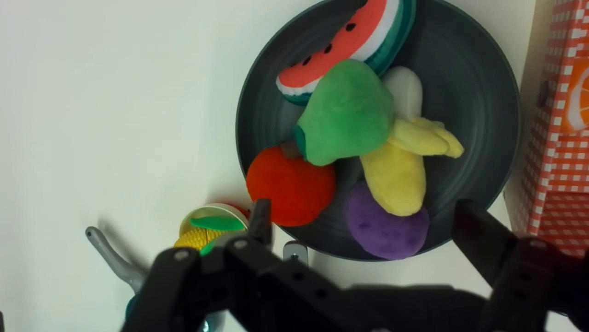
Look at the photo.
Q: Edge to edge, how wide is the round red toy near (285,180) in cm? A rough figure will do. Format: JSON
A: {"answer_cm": 8}
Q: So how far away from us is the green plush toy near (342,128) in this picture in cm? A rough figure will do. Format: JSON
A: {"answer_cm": 22}
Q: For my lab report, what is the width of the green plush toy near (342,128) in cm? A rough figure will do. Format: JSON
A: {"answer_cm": 8}
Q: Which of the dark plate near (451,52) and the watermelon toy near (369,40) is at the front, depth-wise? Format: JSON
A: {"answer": "watermelon toy"}
